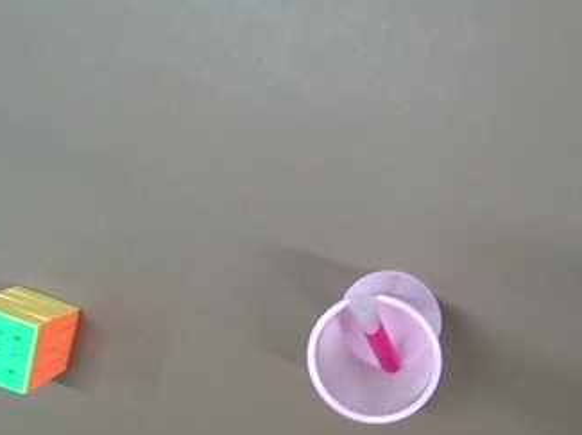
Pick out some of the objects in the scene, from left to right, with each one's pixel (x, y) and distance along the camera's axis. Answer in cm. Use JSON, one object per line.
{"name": "pink plastic cup", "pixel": [344, 373], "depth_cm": 51.9}
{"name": "pink marker", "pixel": [362, 307], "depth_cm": 44.7}

